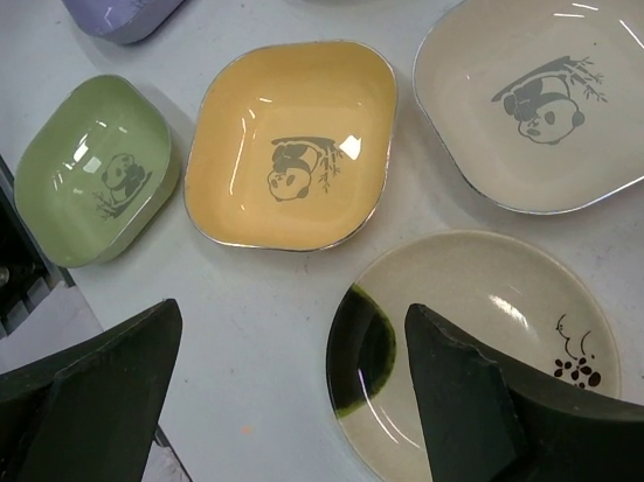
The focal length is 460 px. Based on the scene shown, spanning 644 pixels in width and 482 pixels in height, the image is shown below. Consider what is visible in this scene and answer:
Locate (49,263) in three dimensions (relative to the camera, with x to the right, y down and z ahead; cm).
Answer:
(-24.2, 2.0, 39.7)

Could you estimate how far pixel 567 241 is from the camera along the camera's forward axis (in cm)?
25.8

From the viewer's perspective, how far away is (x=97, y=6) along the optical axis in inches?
17.42

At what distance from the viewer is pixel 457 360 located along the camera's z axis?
0.099 m

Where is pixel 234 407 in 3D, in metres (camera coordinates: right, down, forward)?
(-0.059, 0.113, 0.301)

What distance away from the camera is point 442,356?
0.110m

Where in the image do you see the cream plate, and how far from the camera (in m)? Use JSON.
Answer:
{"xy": [568, 48], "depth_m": 0.284}

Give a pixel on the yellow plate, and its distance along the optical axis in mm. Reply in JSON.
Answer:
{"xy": [288, 99], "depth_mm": 342}

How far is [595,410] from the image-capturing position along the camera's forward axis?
66 mm

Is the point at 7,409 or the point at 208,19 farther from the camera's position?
the point at 208,19

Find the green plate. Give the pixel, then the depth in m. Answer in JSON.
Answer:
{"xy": [76, 152], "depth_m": 0.400}

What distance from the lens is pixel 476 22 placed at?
287 millimetres

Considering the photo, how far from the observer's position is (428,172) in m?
0.296

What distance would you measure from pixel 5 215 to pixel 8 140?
8.8 centimetres

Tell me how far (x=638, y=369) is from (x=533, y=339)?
0.050 m

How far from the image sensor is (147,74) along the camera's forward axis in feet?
1.341

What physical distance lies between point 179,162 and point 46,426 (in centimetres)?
30.2

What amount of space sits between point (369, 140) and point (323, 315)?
12.1 centimetres

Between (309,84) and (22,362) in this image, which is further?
(22,362)

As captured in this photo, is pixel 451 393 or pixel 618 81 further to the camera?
pixel 618 81
